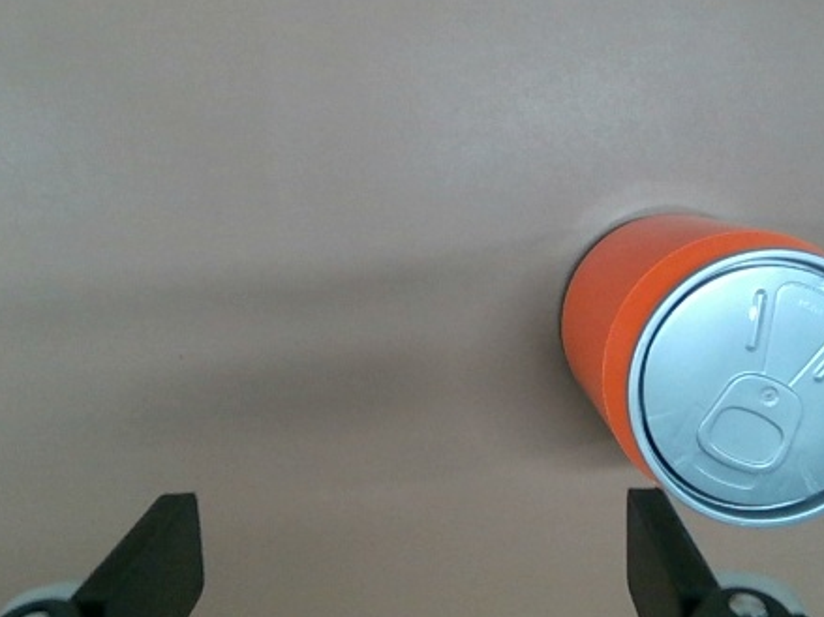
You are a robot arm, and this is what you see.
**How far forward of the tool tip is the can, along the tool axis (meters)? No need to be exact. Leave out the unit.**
0.25

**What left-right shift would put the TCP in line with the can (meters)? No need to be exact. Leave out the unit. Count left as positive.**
-0.17

